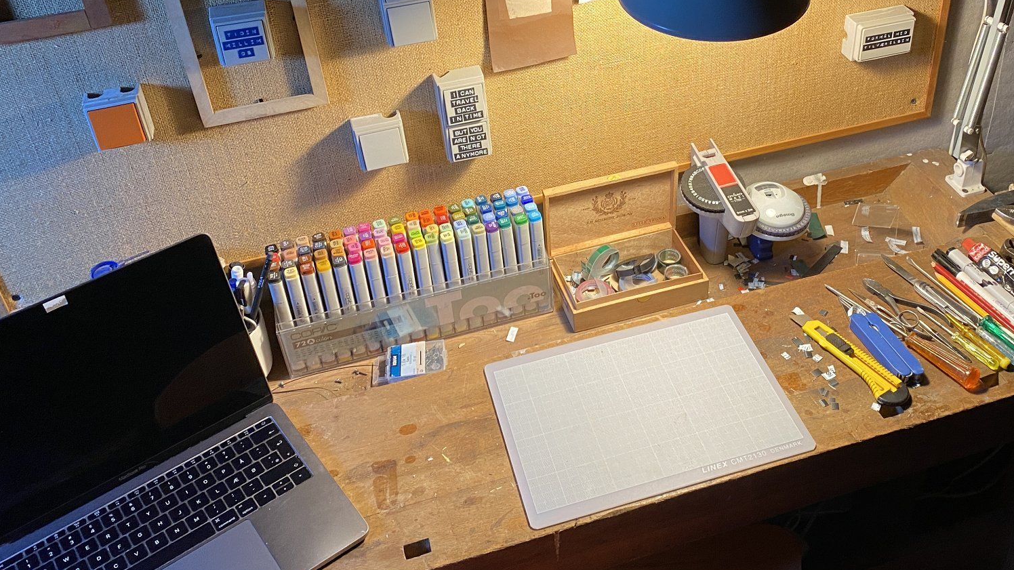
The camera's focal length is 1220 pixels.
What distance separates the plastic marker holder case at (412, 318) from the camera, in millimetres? 1437
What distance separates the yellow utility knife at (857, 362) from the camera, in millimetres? 1364
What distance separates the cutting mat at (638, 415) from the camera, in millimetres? 1336
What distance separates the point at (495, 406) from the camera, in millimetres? 1351
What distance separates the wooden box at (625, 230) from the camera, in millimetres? 1579
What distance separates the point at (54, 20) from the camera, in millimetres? 1259
